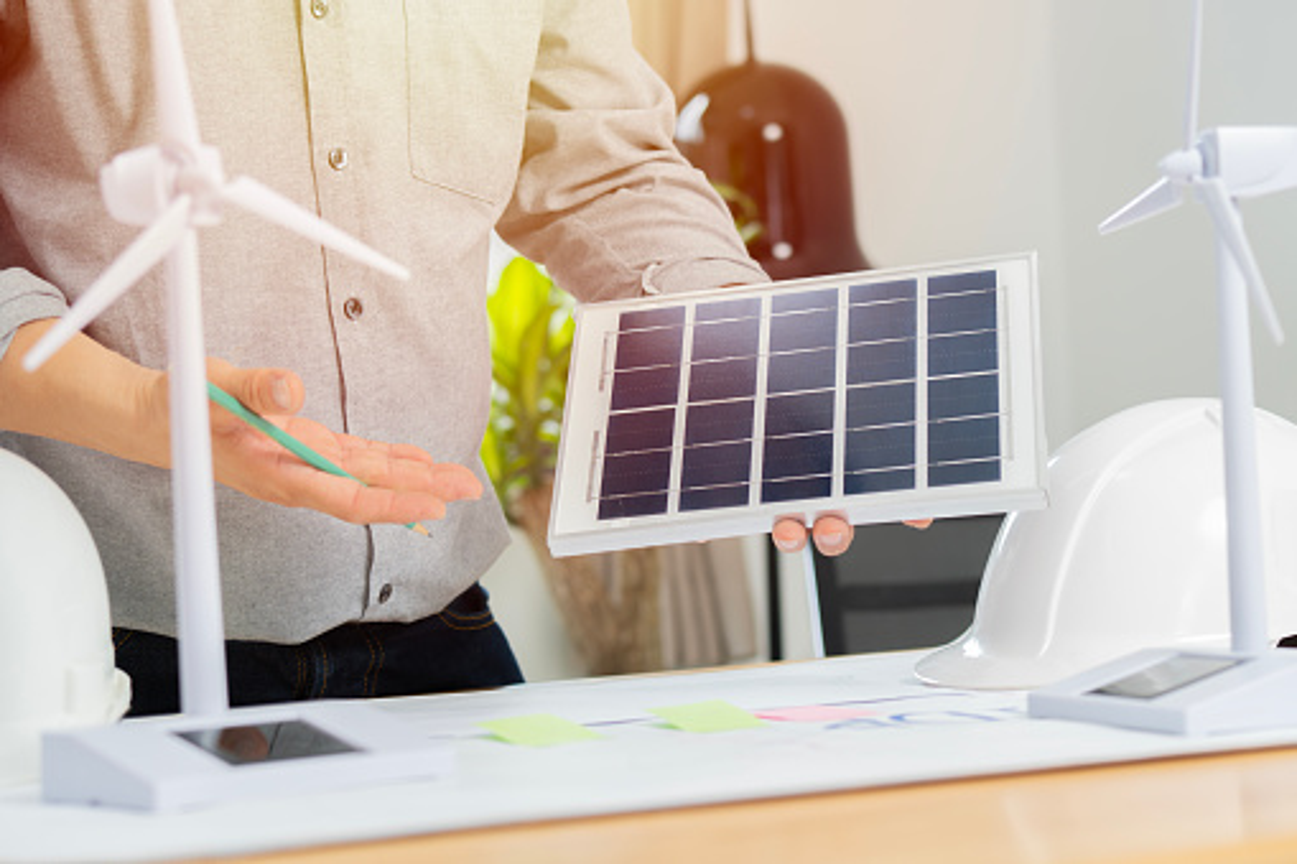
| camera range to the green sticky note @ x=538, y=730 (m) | 1.49 |
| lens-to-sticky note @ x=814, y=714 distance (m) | 1.52 |
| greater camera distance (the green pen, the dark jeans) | dark jeans |
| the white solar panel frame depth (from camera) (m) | 1.62 |
